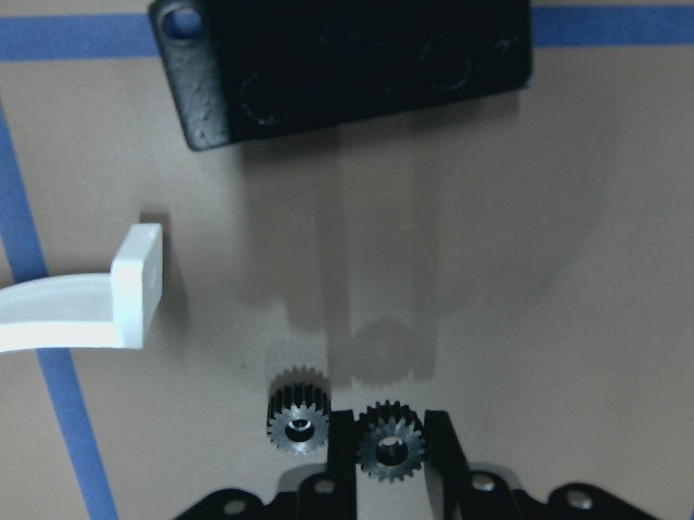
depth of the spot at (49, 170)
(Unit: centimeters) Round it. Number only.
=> 13
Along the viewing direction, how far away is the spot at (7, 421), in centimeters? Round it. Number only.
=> 16
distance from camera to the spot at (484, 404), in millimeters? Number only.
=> 180
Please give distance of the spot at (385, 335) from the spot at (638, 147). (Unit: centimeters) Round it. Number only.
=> 9
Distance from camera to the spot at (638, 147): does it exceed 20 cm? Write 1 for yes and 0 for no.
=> 0
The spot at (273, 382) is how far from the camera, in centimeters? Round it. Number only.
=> 17
